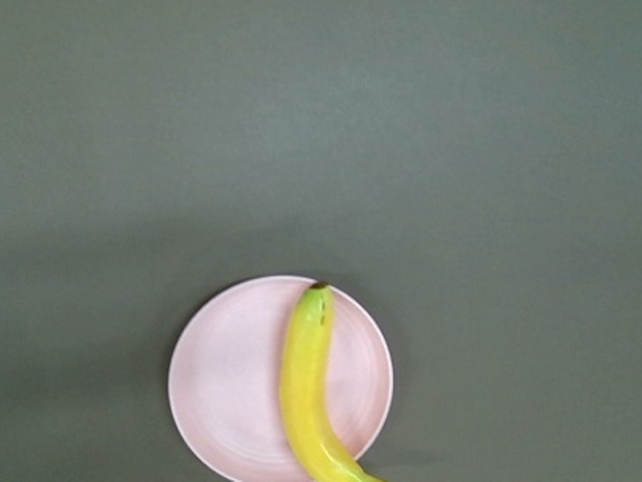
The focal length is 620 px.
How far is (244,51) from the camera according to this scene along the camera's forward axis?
520 mm

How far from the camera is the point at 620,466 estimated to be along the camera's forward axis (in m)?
0.61

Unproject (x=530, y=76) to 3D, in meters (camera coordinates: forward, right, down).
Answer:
(0.553, 0.182, -0.143)

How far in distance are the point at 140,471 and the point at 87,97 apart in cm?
33.6

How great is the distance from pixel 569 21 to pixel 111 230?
1.430ft

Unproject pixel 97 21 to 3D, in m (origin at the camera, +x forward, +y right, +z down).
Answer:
(0.502, -0.182, -0.178)

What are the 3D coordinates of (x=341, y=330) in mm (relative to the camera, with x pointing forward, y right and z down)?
(549, 18, 81)

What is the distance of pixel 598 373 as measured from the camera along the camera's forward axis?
594 millimetres

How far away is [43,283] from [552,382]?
0.48m

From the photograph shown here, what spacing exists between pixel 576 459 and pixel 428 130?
35.4 cm

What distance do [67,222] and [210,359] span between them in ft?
0.56

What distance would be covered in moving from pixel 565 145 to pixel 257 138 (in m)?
0.28

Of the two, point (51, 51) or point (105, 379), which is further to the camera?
point (105, 379)

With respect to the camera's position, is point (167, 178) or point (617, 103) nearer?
point (167, 178)

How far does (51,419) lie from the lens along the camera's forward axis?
533mm

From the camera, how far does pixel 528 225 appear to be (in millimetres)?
568

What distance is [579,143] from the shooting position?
56.5 centimetres

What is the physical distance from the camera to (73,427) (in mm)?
536

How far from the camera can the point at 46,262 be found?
0.52 metres

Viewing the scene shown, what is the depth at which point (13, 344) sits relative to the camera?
522mm

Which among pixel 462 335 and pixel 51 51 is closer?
pixel 51 51
